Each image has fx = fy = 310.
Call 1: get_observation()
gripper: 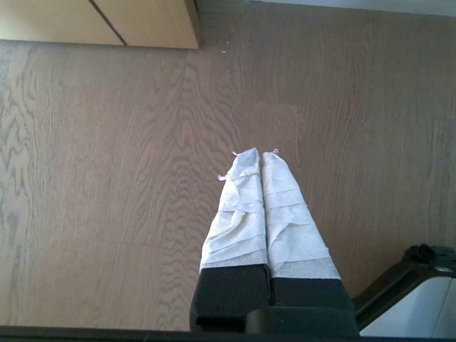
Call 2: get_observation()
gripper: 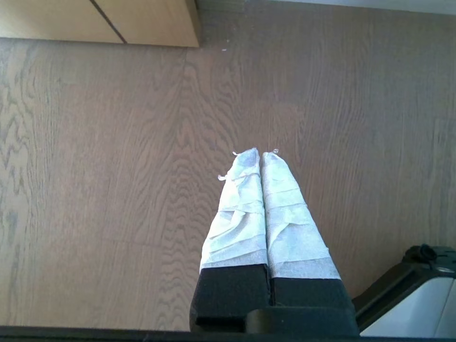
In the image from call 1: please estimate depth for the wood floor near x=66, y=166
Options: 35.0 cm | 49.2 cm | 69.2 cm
69.2 cm
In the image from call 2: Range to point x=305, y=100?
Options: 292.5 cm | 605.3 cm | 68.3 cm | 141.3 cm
68.3 cm
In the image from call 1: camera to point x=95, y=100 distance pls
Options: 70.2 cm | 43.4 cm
70.2 cm
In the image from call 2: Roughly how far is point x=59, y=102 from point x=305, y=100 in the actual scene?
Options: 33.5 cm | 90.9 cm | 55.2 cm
55.2 cm
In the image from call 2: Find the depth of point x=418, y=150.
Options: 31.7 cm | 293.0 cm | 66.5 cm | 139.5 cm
66.5 cm
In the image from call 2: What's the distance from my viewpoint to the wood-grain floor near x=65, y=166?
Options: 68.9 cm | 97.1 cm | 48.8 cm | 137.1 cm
68.9 cm
